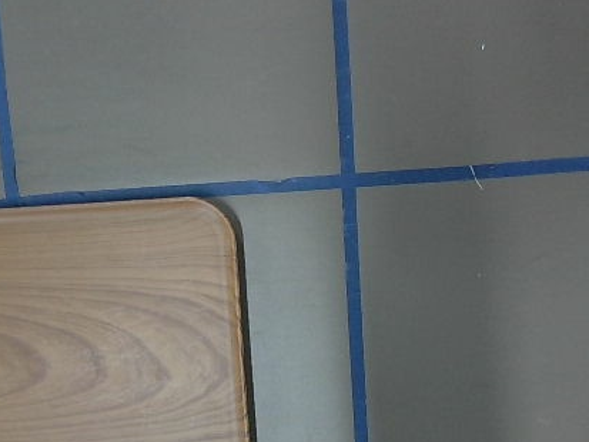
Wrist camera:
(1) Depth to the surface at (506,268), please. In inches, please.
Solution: It's 18.5 in away.
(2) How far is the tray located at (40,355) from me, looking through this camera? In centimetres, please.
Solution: The camera is 48.5 cm from the tray located at (40,355).
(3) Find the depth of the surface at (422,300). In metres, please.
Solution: The surface at (422,300) sits about 0.474 m away.
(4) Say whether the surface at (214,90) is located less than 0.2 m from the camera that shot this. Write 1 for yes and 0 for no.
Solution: 0
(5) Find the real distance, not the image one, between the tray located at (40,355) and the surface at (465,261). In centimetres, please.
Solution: The distance is about 32.0 cm.
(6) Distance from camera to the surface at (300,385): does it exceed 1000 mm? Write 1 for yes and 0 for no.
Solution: 0
